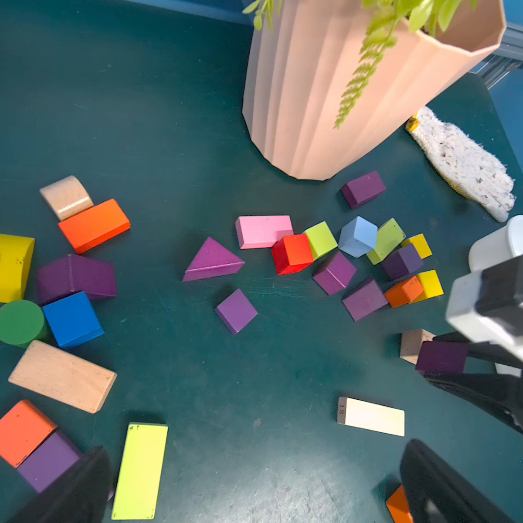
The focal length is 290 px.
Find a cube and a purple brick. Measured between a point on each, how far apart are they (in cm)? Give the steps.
Cube: at (72, 318), depth ~ 21.4 cm
Purple brick: at (235, 309), depth ~ 27.4 cm
Offset across the image ~ 11.5 cm
Depth offset = 27.4 - 21.4 = 6.0 cm
Total distance = sqrt(offset across the image**2 + depth offset**2) = sqrt(11.5**2 + 6.0**2) = 13.0 cm
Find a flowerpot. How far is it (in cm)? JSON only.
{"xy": [304, 59], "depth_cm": 22.7}
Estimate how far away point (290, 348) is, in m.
0.300
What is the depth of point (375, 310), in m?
0.350
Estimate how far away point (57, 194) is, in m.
0.242
